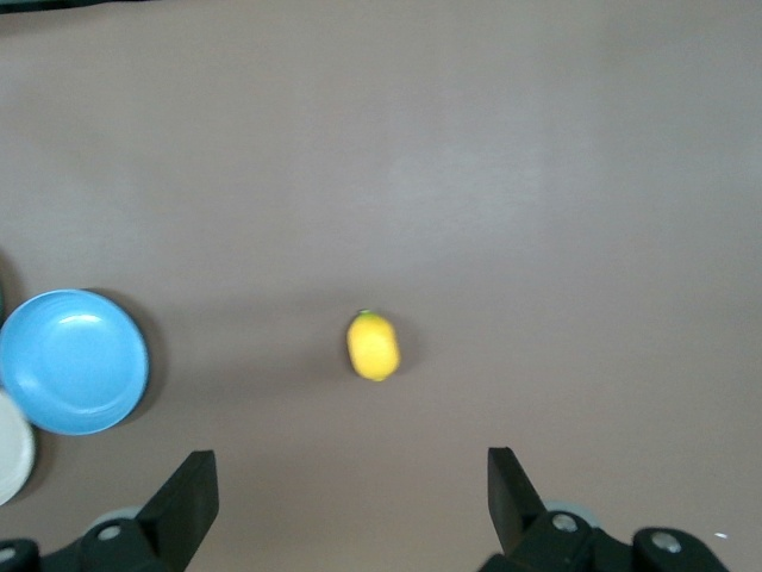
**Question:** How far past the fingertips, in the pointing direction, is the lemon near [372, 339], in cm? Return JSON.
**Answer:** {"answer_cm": 40.8}

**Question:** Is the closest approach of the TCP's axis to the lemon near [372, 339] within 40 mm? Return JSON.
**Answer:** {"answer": false}

